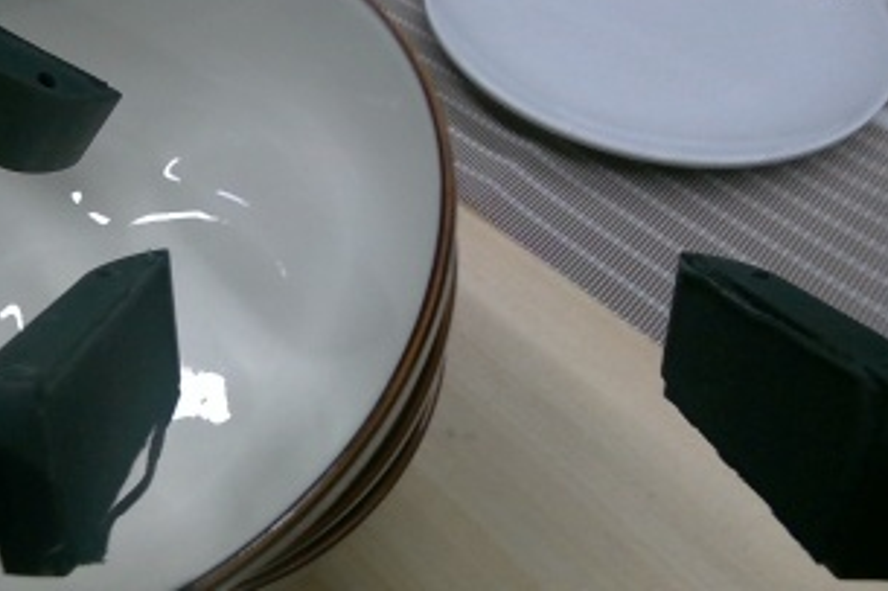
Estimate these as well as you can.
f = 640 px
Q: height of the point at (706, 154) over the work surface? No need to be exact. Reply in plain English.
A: The point at (706, 154) is 17mm above the work surface.
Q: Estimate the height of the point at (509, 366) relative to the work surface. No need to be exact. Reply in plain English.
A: Relative to the work surface, the height of the point at (509, 366) is 0mm.
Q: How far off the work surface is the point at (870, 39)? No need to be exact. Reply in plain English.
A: The point at (870, 39) is 16mm above the work surface.
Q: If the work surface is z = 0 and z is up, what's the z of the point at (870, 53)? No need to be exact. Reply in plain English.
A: Measured up from the work surface, the point at (870, 53) is at 15mm.
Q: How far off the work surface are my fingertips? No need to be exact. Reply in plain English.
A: The tool tip's height over the work surface is 92mm.
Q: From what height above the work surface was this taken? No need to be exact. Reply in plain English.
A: The lens's height over the work surface is 188mm.
